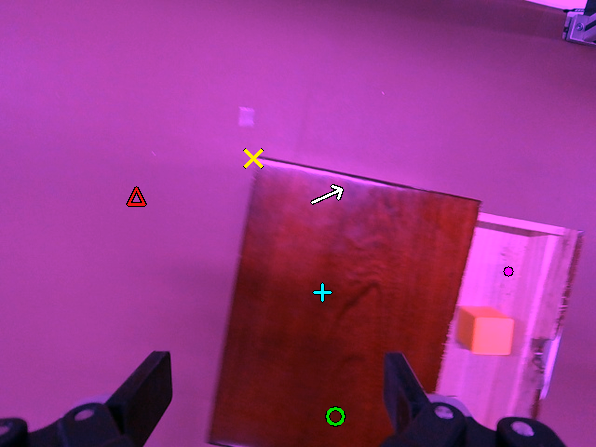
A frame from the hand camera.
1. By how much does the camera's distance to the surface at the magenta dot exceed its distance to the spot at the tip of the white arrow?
10.2cm
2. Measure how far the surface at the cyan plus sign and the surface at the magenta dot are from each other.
28.2cm
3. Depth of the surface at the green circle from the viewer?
42.2cm
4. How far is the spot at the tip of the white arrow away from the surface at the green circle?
26.5cm
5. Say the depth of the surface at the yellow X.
60.1cm
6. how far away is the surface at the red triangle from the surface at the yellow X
20.8cm
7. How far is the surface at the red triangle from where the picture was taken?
60.6cm
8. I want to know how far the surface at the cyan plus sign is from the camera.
40.8cm
